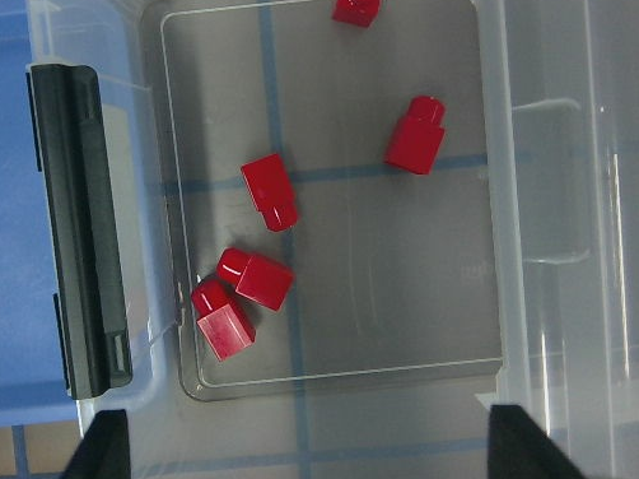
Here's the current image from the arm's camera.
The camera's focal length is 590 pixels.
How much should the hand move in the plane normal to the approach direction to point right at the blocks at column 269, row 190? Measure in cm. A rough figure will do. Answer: 1 cm to the left, 4 cm up
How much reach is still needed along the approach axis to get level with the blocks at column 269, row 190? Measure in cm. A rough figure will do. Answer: 29 cm
